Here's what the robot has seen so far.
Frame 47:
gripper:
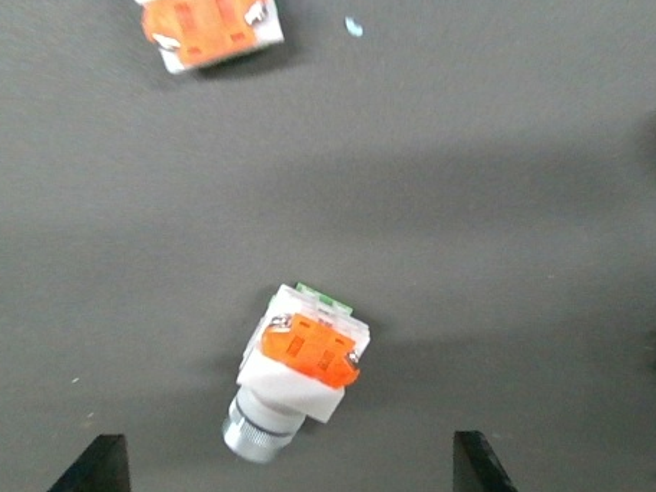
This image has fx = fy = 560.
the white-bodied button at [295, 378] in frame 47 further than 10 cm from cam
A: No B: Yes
B
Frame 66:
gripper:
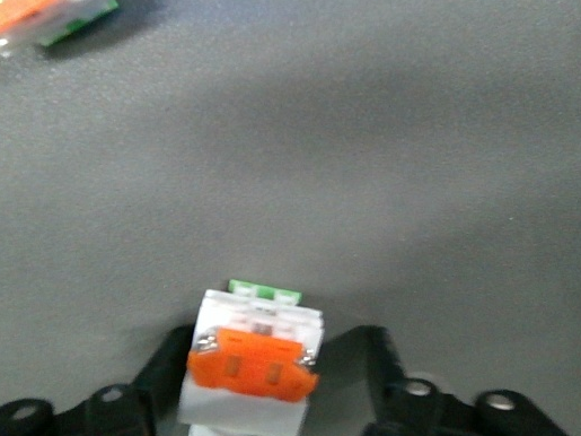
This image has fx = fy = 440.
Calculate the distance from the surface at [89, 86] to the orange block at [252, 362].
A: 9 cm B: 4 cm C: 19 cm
A
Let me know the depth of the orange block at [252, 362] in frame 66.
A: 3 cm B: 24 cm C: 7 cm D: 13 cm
D
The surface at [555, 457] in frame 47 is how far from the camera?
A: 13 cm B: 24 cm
B
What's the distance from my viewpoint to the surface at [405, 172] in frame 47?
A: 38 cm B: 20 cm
B
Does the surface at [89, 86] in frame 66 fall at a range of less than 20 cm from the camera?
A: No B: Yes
B
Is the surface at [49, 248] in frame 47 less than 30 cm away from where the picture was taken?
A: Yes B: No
A
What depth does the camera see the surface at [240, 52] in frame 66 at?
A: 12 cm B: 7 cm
A
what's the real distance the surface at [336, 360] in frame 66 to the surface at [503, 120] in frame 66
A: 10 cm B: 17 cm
A
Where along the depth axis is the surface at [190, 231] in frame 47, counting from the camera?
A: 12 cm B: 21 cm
B
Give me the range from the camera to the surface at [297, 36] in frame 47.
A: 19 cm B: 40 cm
A
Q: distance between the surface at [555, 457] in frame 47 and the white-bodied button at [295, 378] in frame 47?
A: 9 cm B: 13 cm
B
